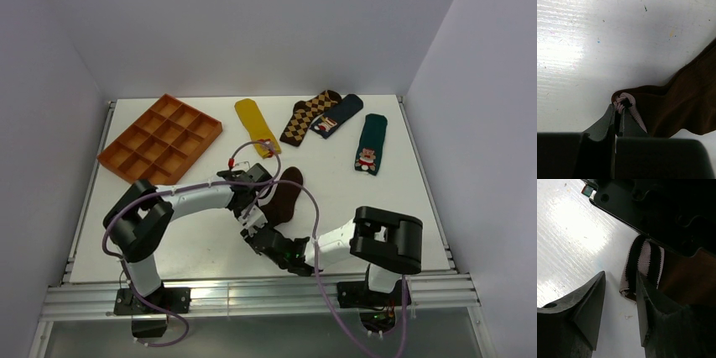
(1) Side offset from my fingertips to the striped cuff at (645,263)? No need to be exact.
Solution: 2 centimetres to the right
